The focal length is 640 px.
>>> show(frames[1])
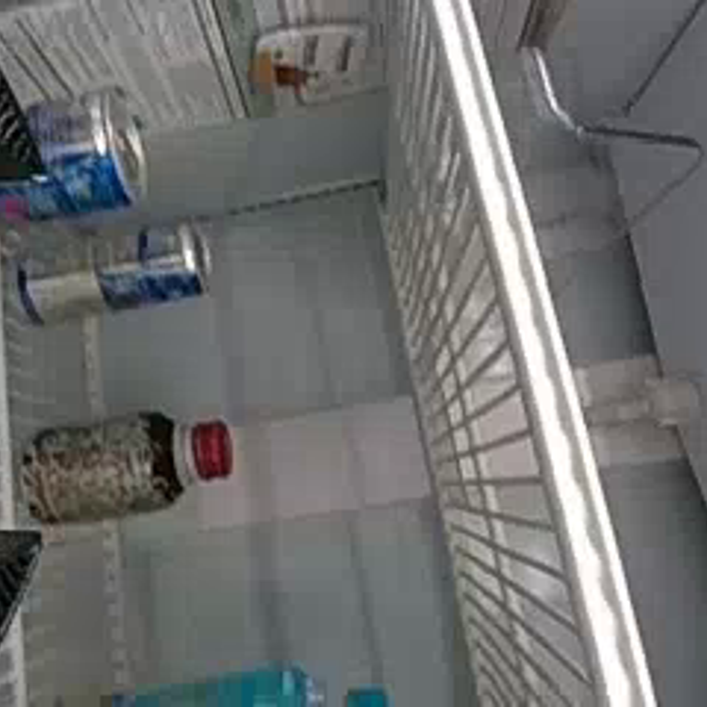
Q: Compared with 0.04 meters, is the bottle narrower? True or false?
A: False.
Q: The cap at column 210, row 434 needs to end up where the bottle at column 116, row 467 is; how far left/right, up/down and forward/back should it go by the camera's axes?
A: Left by 0.056 meters / down by 0.018 meters / back by 0.011 meters.
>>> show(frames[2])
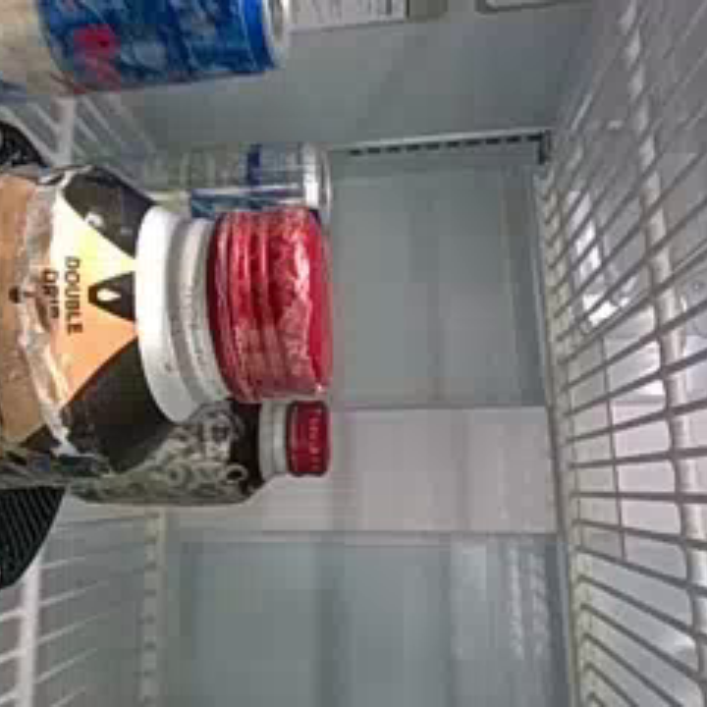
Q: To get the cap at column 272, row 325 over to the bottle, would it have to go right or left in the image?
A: Left.
